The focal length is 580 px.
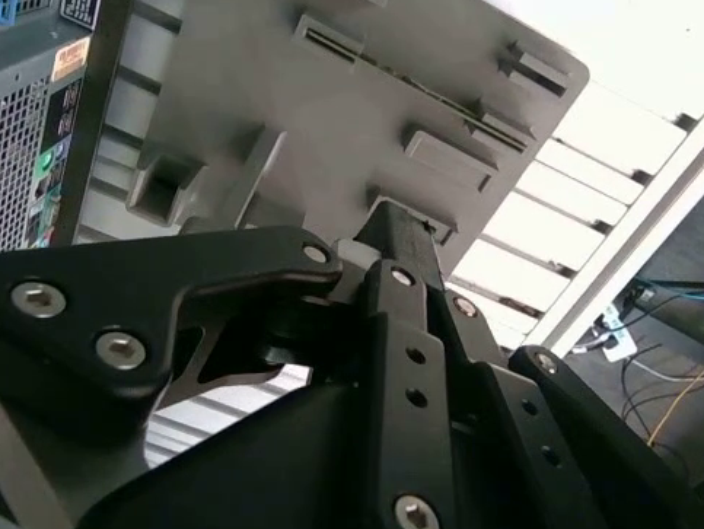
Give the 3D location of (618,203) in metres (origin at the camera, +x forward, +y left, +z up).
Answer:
(0.371, -0.173, 0.040)

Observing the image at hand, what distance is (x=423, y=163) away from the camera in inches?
13.99

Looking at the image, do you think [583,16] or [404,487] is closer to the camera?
[404,487]

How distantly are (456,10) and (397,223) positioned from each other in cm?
19.9

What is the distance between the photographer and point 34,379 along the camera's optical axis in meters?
0.07

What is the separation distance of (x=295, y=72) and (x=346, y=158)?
0.06 meters

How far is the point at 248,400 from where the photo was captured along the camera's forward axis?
0.48 meters

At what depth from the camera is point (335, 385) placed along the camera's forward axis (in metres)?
0.09

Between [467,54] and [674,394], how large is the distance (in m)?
1.50

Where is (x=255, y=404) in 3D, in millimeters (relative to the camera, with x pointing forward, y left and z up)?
(485, 81, -118)

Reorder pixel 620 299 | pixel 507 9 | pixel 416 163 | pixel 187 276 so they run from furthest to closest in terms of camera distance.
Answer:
pixel 620 299 > pixel 416 163 > pixel 507 9 > pixel 187 276

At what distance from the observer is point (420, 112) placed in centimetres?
33.9

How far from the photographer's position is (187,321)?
0.307ft

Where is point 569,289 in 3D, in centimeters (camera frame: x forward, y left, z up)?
(40.8, -15.4, -1.8)

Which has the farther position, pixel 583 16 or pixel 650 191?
pixel 650 191

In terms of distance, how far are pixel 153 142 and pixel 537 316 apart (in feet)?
0.96

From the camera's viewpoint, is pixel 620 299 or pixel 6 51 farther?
pixel 620 299

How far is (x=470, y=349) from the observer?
11.5 centimetres

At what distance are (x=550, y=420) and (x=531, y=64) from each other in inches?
9.86

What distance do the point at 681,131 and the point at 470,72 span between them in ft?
0.45

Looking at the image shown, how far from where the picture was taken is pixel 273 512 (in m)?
0.07

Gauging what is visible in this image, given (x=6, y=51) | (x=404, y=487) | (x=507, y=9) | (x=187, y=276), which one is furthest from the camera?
(x=507, y=9)

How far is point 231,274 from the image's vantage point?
3.88 inches
